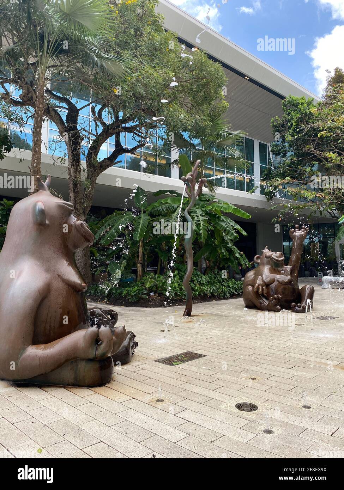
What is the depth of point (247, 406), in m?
3.22
